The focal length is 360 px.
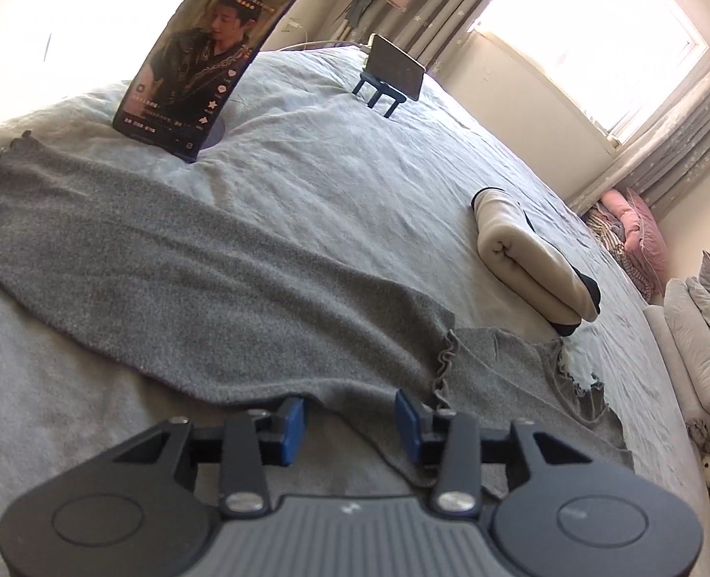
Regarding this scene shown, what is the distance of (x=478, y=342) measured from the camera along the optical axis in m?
0.29

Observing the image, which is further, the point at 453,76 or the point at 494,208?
the point at 453,76

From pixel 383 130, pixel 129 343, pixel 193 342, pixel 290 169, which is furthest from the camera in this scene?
pixel 383 130

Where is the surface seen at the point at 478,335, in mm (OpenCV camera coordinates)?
(104, 38, 292)

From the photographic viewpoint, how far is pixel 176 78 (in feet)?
0.67

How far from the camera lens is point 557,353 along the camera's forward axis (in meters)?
0.33

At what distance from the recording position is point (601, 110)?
187.2 centimetres

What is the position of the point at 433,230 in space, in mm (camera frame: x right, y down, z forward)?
(79, -59, 357)

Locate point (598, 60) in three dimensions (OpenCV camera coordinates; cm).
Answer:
(163.0, -157.3, 165.4)

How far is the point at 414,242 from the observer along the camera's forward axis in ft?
1.06

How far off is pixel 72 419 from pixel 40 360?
0.03 meters

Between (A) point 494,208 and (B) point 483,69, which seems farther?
(B) point 483,69

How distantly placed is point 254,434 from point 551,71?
2.64 metres

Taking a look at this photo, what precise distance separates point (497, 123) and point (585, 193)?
0.75 meters

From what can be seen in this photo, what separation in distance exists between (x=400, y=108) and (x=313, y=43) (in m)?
1.61

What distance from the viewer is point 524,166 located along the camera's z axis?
1208mm

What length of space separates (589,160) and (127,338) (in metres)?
2.64

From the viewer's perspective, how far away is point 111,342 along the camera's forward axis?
0.399ft

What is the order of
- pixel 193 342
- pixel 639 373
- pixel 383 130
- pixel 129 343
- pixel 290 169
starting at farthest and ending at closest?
pixel 639 373
pixel 383 130
pixel 290 169
pixel 193 342
pixel 129 343

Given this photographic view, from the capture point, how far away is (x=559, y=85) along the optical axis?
1.86m

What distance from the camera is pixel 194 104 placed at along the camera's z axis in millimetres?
221

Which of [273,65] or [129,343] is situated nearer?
[129,343]

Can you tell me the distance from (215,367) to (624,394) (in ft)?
2.00
